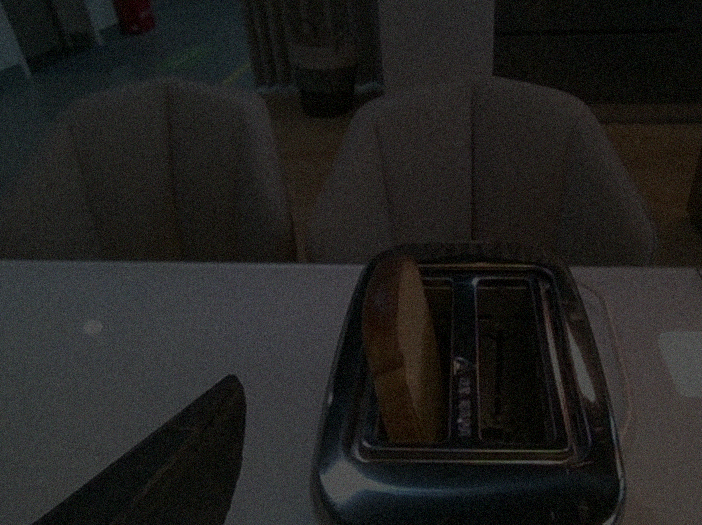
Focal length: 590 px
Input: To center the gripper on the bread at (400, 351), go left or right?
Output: Left, I think.
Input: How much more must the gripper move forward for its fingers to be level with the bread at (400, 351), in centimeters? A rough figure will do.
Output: Around 16 cm to go.
